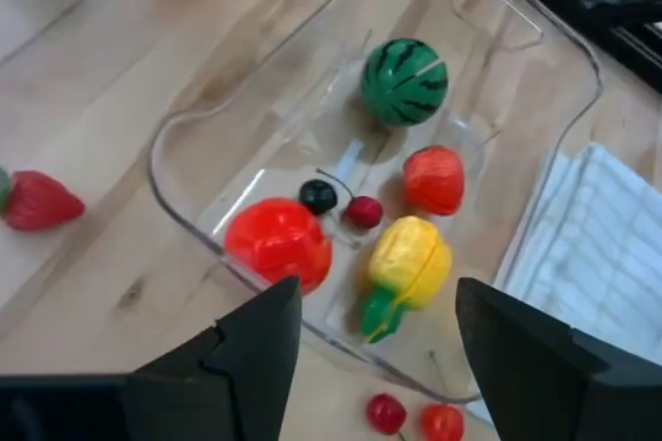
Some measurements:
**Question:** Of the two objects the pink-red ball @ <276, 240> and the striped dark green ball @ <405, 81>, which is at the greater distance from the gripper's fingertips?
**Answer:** the striped dark green ball

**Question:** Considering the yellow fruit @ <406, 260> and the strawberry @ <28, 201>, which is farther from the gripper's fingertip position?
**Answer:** the strawberry

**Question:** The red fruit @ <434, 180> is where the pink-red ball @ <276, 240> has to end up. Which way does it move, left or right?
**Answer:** right

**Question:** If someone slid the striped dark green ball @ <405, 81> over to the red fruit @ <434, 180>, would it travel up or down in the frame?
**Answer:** down

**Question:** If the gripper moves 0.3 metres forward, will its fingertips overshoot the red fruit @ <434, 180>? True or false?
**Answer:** true

